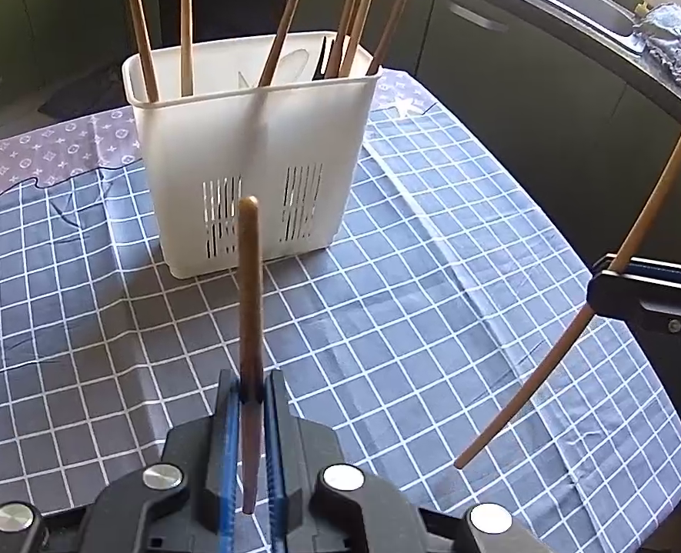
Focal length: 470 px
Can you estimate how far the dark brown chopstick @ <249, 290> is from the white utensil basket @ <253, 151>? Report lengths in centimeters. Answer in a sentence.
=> That's roughly 17.5 cm.
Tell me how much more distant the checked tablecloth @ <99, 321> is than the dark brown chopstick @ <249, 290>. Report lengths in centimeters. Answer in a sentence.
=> It's 19.6 cm farther away.
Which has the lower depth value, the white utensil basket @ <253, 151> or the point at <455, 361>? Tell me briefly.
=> Should be the white utensil basket @ <253, 151>.
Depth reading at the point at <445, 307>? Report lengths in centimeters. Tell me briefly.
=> Approximately 36.3 cm.
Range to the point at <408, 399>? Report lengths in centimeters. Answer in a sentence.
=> The camera is 31.2 cm from the point at <408, 399>.
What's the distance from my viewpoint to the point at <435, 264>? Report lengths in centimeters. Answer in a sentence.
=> It's roughly 38.6 cm from the lens.
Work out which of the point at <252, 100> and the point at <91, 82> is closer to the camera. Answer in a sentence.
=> The point at <252, 100> is closer.
